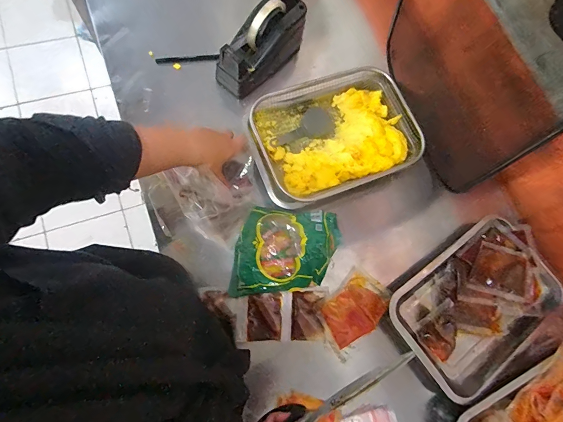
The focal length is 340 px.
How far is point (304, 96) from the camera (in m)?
0.600
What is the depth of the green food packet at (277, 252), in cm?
54.7
